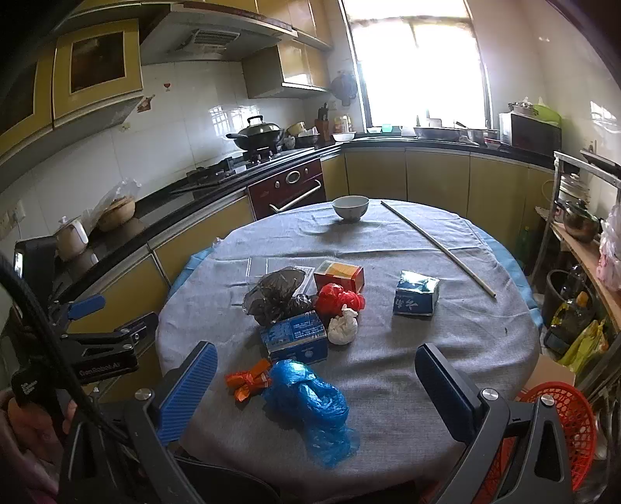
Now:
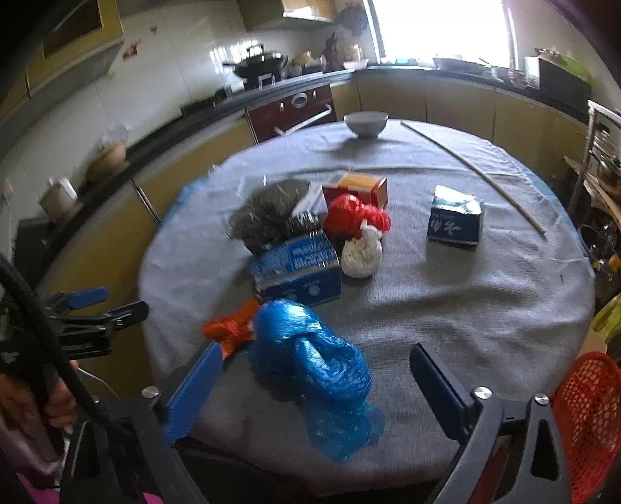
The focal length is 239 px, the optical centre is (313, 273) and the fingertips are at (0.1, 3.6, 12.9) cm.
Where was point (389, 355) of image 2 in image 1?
[362, 397]
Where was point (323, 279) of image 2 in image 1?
[315, 346]
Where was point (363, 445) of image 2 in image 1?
[346, 456]
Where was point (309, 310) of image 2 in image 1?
[306, 366]
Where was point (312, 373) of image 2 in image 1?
[310, 404]
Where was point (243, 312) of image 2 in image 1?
[257, 368]
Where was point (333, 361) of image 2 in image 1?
[323, 397]
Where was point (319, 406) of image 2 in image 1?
[314, 427]
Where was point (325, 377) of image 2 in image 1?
[319, 406]
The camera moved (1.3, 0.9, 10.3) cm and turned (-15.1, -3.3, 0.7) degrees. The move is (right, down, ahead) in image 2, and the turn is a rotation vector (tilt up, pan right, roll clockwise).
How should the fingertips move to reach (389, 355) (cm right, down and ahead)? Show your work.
In image 1: (362, 397)
Lens distortion: too large to triangulate
Depth by eye ≈ 19.7 cm
Right of the camera ≈ 6.8 cm
Down from the camera ≈ 7.4 cm
Offset = (right, down, depth) − fingertips = (6.8, 7.4, 19.7) − (0.1, 3.6, 12.9) = (6.7, 3.8, 6.8) cm
Between the fingers? no
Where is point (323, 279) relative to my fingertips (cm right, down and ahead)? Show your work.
In image 1: (315, 346)
Lens distortion: small
With the camera's turn undone = (315, 346) rotated by (15.1, 3.3, -0.7) degrees = (329, 281)
Shift in x = 329 − 323 = 6 px, too small to triangulate
Depth by eye ≈ 22.9 cm
Right of the camera = (x − centre x) × depth / focal length = (323 − 313) × 22.9 / 239 = 1.0 cm
Down from the camera = (y − centre y) × depth / focal length = (279 − 273) × 22.9 / 239 = 0.6 cm
Offset = (right, down, depth) − fingertips = (1.0, 0.6, 22.9) − (0.1, 3.6, 12.9) = (0.9, -3.0, 10.0) cm
Between the fingers? no
